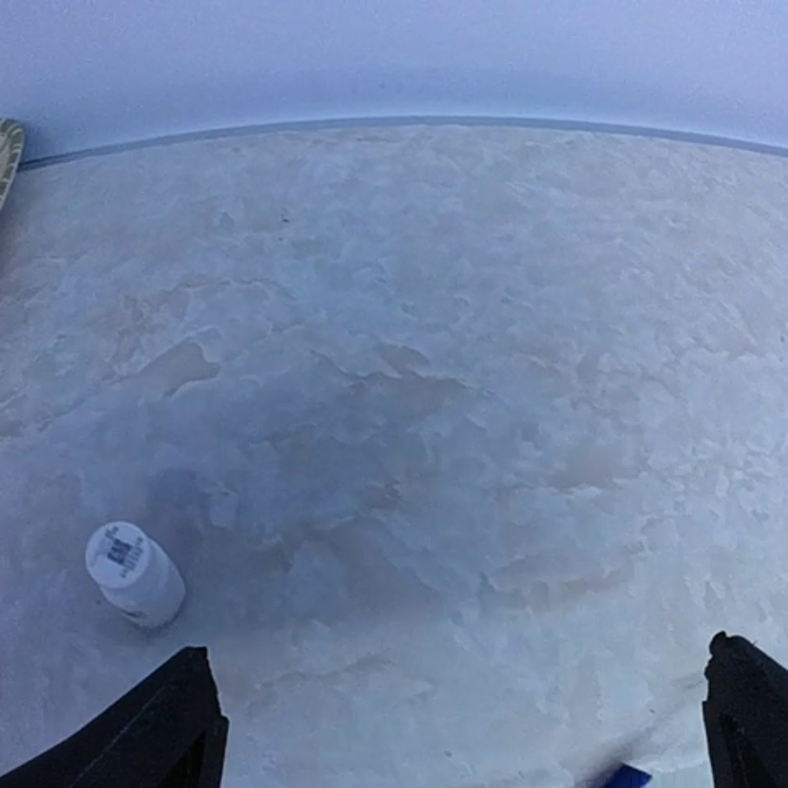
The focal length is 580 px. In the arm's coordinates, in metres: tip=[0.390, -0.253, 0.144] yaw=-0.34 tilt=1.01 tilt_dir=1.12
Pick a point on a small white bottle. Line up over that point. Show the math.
Small white bottle: at (133, 573)
Going straight down, the gripper lands at: (406, 698)
Offset right in the image ≈ -0.098 m
Offset up in the image ≈ 0.033 m
Image right, in the arm's axes = (cos(yaw), sin(yaw)) = (cos(-0.34), sin(-0.34)) = (0.943, -0.333)
Image up, in the arm's axes = (-sin(yaw), cos(yaw)) = (0.333, 0.943)
Move = offset right × image right + offset up × image up = -0.098 × (0.943, -0.333) + 0.033 × (0.333, 0.943) = (-0.081, 0.064) m
Target = tip + move = (0.390, -0.253) + (-0.081, 0.064) = (0.309, -0.189) m
Length of the move = √((-0.081)² + 0.064²) = 0.103 m
Lined up before the move (within 0.02 m)? 0.103 ≥ 0.02, so no
